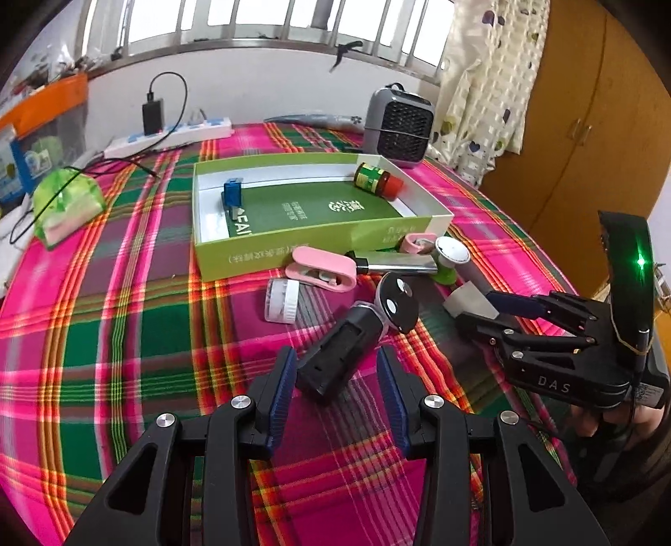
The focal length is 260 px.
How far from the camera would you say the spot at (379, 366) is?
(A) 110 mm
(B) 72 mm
A
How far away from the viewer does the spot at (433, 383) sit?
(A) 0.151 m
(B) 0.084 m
A
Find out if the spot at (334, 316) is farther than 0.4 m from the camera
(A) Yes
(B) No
B
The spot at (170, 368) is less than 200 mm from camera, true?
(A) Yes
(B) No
A
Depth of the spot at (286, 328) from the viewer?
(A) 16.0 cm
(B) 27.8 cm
A
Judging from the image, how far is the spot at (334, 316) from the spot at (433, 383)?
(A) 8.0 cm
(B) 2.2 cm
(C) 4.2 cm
A
